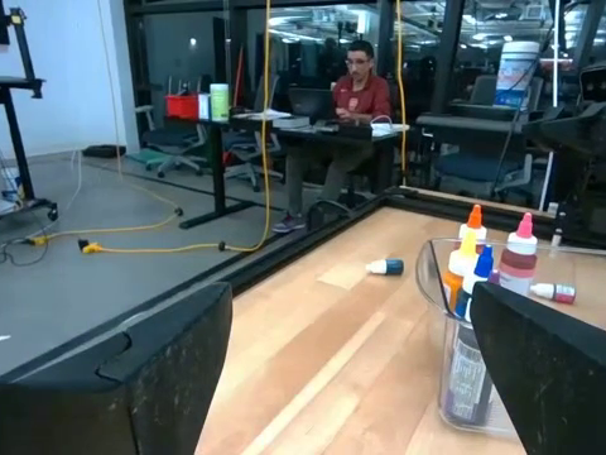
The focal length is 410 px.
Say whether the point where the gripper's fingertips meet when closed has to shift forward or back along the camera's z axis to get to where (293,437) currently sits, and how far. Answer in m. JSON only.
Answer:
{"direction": "forward", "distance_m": 0.187}

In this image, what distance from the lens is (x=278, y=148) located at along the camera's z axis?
2540mm

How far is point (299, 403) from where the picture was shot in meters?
0.327

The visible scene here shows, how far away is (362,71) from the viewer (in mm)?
2383

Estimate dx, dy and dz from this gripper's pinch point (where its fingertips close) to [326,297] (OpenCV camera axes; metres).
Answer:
(0.014, 0.063, 0.375)

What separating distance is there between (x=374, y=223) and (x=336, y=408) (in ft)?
1.472

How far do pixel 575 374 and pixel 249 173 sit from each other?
12.716 ft

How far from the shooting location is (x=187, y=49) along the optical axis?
4339 millimetres

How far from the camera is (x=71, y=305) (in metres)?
2.068

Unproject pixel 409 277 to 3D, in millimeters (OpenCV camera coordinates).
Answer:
(142, 66, 538)

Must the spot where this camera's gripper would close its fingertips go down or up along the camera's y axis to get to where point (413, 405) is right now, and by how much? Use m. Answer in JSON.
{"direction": "down", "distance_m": 0.124}

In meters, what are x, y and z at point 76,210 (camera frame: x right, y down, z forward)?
(-1.825, -0.136, 3.355)

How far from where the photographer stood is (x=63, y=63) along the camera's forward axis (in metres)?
4.328

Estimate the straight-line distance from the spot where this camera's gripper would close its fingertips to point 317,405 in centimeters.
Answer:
24.9

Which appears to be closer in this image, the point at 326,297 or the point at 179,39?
the point at 326,297

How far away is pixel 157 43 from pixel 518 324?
5166 mm

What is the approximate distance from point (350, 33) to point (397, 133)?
1.628 metres

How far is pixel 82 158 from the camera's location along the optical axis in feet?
15.853

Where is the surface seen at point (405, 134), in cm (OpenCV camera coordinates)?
(58.1, -52.1, 228.5)

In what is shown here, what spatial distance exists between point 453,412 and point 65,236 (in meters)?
3.110

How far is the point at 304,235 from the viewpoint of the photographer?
0.622 meters

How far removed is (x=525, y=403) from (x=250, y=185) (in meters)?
3.967

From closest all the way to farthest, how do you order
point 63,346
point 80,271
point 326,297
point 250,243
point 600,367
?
point 600,367 → point 326,297 → point 63,346 → point 80,271 → point 250,243

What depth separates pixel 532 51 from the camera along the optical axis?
126.3cm

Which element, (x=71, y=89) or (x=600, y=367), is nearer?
(x=600, y=367)

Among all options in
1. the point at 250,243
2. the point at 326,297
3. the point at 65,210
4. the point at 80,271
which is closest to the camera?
the point at 326,297
